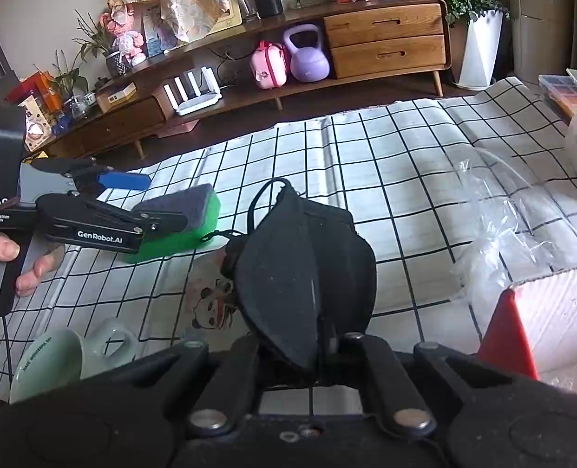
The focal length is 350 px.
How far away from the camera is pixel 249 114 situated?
1.754 meters

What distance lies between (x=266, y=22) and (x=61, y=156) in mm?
1423

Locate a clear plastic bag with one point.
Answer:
(495,219)

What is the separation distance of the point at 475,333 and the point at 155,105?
1711 millimetres

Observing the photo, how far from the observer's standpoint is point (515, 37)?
1190mm

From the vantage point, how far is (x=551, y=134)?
30.2 cm

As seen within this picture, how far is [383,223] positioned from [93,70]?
2.121 metres

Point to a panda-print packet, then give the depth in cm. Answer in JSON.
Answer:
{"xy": [207, 293], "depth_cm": 27.5}

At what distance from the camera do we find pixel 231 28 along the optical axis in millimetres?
1466

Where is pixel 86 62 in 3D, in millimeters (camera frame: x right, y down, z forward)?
(-1236, -1031, 1645)

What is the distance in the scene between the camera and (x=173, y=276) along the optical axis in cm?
32.3

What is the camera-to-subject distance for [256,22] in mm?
1409

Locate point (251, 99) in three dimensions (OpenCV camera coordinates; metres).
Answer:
(-0.177, -0.625, 1.519)

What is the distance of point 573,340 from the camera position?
0.435 feet

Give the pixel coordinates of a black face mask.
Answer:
[304,274]

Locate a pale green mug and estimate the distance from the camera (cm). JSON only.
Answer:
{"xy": [63, 359], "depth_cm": 21.6}

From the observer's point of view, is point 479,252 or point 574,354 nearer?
point 574,354

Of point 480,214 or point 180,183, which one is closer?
point 480,214

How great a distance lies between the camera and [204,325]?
25.2 cm

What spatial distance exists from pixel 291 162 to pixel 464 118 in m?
0.227
